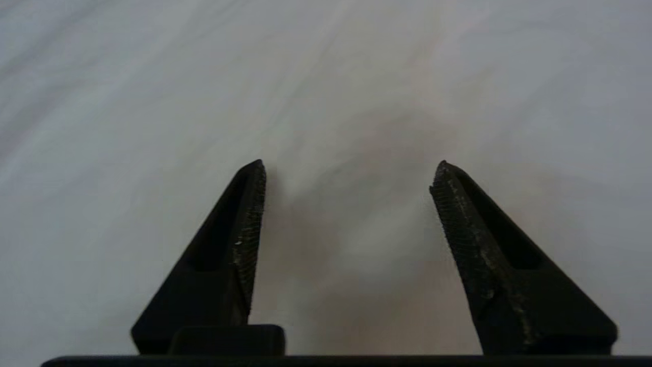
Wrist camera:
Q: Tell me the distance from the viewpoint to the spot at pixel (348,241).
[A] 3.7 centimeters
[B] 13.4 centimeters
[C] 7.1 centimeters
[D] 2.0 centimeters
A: B
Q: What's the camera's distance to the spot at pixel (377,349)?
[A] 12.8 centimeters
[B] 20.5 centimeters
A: A
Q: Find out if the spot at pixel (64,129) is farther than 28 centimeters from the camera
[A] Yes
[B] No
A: B
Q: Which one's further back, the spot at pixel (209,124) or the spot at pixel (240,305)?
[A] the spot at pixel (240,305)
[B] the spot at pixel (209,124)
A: B
